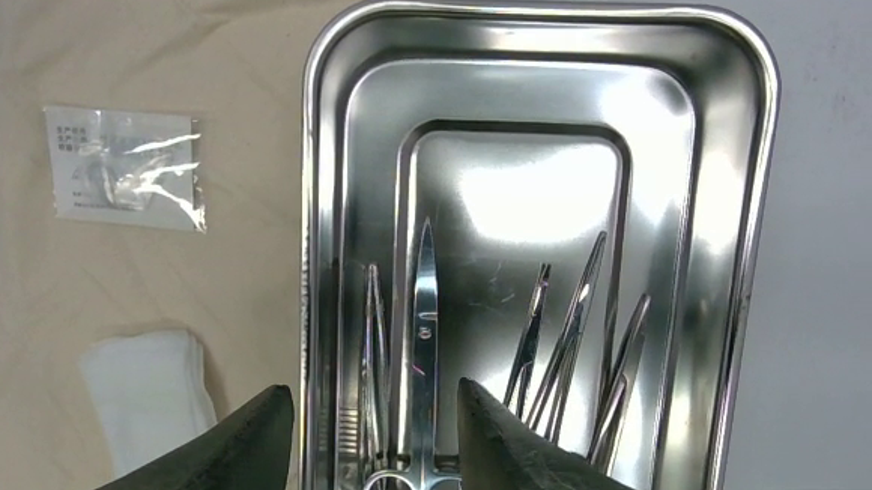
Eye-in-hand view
Question: Is the gripper's aim off the tray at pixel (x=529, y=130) by no more than 3 cm? Return a boolean.
Answer: False

Question: In the direction the fingers point, how far is the tray ahead of the jaws? Measure in centimeters. Round it. Digits only.
Answer: 13

Question: how far forward along the approach axis is the cloth at pixel (x=145, y=381) relative to the finger tips
Measure in centimeters. Round it. Digits only.
Answer: 6

Question: What's the lateral misalignment of the cloth at pixel (x=145, y=381) relative to the jaws? Measure in centimeters. Round it. Digits only. Count right as positive.
Answer: -10

Question: Whether the scissors at pixel (x=418, y=478) is to the gripper's right. Return a boolean.
Answer: True

Question: The scissors at pixel (x=418, y=478) is how far from the camera? Measure in centimeters. Round it. Digits only.
Answer: 27

